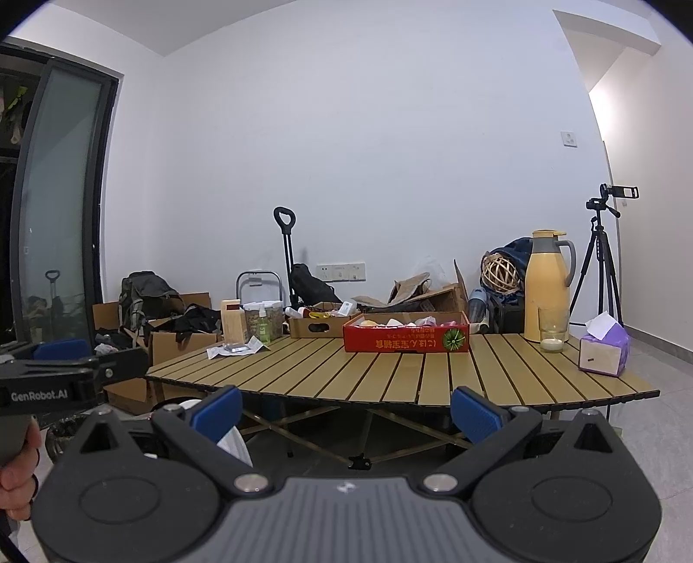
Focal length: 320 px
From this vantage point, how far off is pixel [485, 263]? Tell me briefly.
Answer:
133.9 centimeters from the camera.
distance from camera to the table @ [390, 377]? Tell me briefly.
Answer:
Its depth is about 63.3 centimeters.
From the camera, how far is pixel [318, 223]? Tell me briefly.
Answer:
Maybe 163.1 centimeters.
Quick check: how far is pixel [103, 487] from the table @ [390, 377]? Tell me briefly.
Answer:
Around 61.2 centimeters.
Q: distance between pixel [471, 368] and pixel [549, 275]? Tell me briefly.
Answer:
Roughly 36.0 centimeters.
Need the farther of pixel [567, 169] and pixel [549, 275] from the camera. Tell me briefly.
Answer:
Pixel [567, 169], it's more distant.
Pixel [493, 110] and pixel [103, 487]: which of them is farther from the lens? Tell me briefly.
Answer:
My answer is pixel [493, 110].
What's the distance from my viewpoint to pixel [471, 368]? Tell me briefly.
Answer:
Depth: 64.2 centimeters.
